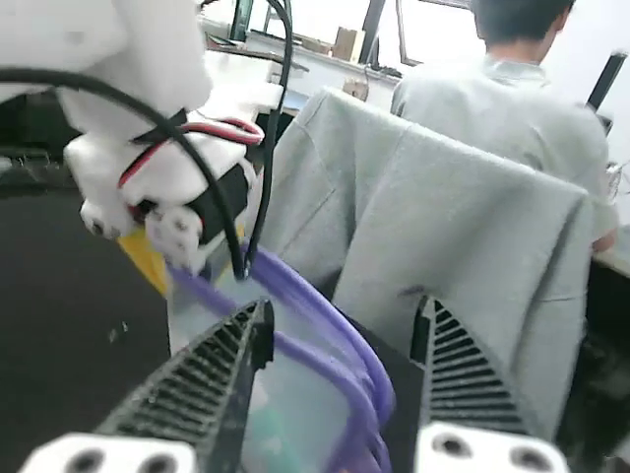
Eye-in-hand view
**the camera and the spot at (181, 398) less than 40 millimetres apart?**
nope

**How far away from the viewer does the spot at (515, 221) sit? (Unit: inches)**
21.8 inches

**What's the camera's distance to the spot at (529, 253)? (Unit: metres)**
0.546 metres

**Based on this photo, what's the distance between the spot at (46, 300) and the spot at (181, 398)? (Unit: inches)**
16.1 inches

